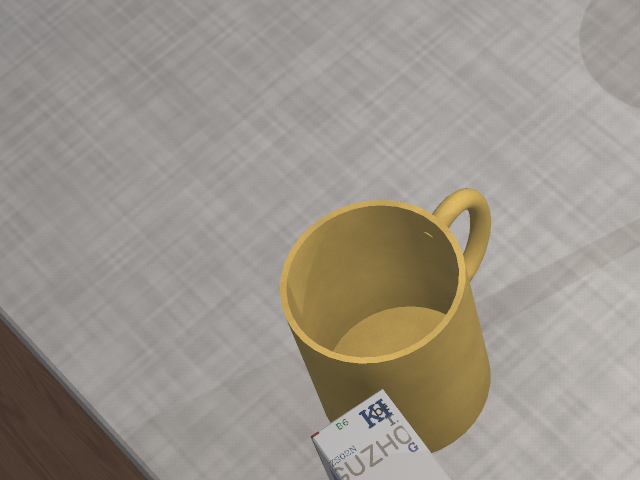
Q1. Range to the spot at pixel 468,287?
A1. 34.2 in

Q2. am i right that the spot at pixel 606,2 is further from camera than the spot at pixel 407,379
Answer yes or no.
A2. Yes

Q3. The mug at 388,306 — depth?
A3. 38.0 in

